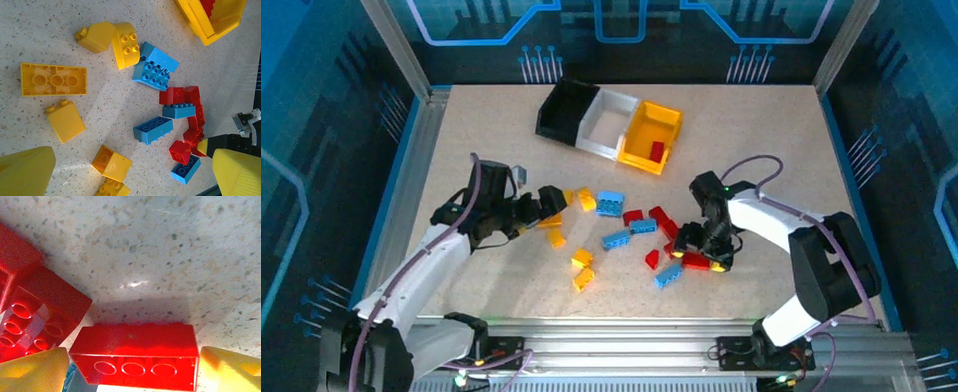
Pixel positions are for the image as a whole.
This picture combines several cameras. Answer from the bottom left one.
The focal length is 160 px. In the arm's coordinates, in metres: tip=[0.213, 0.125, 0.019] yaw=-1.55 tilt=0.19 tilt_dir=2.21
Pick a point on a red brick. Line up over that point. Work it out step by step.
Red brick: pixel (134, 357)
Going straight down, the gripper lands at: (133, 355)
Error right in the image ~ 0.002 m
Error up in the image ~ 0.008 m
Image right, in the arm's axes = (cos(yaw), sin(yaw)) = (cos(-1.55), sin(-1.55)) = (0.021, -1.000)
Image up, in the arm's axes = (-sin(yaw), cos(yaw)) = (1.000, 0.021)
Move = error right * image right + error up * image up = 0.002 * (0.021, -1.000) + 0.008 * (1.000, 0.021) = (0.008, -0.002) m
Goal = tip + move = (0.213, 0.125) + (0.008, -0.002) = (0.221, 0.123) m
Length of the move = sqrt(0.008**2 + (-0.002)**2) = 0.008 m
Already lined up (within 0.02 m)? 0.008 < 0.02, so yes
